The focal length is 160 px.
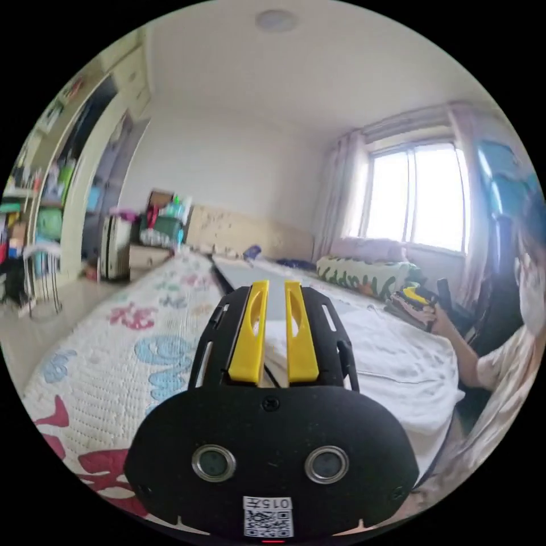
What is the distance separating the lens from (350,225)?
99.44 inches

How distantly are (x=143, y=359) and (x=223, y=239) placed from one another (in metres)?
2.584

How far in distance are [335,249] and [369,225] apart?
1.151 metres

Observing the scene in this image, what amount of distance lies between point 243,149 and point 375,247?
2.799 metres

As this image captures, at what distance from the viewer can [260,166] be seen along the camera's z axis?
8.539 ft

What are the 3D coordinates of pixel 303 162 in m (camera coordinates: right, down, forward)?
(0.594, -2.489, 2.901)

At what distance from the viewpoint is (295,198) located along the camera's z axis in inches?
119.65

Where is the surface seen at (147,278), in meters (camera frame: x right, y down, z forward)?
(-0.669, 0.002, 0.678)

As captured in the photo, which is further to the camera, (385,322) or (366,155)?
(366,155)

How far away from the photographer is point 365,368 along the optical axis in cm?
28.7

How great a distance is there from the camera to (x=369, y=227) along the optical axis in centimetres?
256.3

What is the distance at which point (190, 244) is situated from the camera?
2.321 metres

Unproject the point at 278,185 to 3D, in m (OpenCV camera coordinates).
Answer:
(0.061, -1.819, 2.841)

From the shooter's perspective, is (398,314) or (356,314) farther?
(398,314)

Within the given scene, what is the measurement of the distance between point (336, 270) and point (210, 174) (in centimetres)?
257.8

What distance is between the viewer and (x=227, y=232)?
2.599 meters

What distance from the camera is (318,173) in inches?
121.76

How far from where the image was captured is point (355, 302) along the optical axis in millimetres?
1023

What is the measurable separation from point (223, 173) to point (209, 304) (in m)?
2.766

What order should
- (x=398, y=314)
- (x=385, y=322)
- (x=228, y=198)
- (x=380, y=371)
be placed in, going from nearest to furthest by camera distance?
(x=380, y=371)
(x=385, y=322)
(x=398, y=314)
(x=228, y=198)

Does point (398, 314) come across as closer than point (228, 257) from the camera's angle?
Yes

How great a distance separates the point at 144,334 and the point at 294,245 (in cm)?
314.4

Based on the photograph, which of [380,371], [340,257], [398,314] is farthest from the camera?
[340,257]
